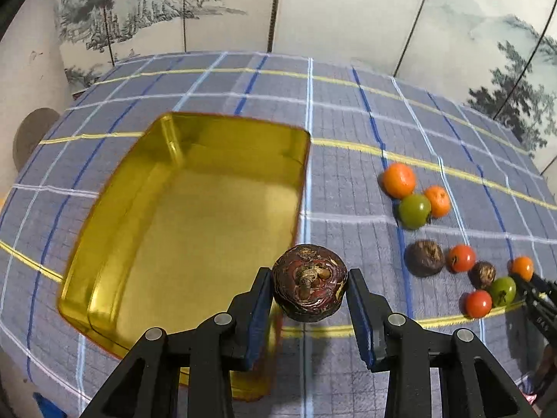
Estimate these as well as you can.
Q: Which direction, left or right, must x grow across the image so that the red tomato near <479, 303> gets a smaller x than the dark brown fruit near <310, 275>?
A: left
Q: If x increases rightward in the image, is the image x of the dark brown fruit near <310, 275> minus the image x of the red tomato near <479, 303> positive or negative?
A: negative
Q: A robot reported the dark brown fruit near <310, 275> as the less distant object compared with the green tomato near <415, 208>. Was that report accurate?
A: yes
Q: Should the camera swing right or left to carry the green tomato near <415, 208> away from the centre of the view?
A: left
